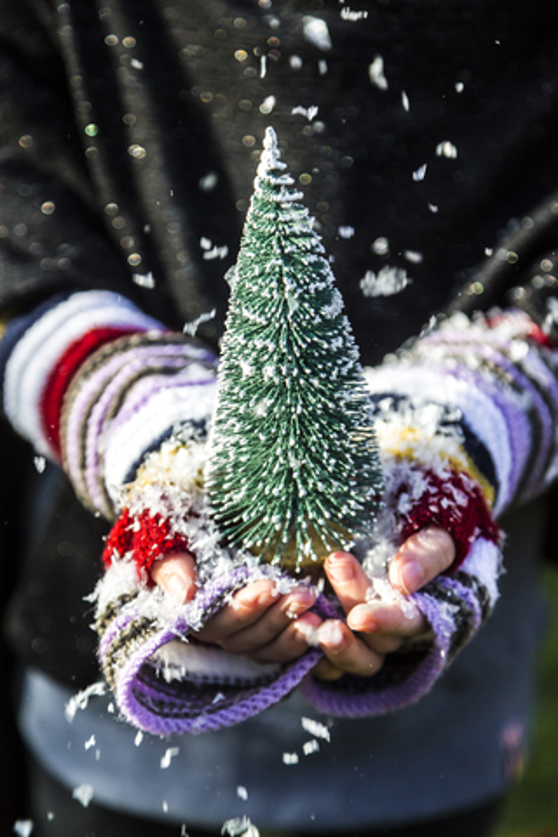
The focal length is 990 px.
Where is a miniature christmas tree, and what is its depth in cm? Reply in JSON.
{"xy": [288, 393], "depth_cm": 39.1}
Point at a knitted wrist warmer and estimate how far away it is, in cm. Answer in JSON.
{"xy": [185, 665], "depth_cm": 43.6}
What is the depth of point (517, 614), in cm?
60.9
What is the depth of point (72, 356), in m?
0.524
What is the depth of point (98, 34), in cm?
56.3
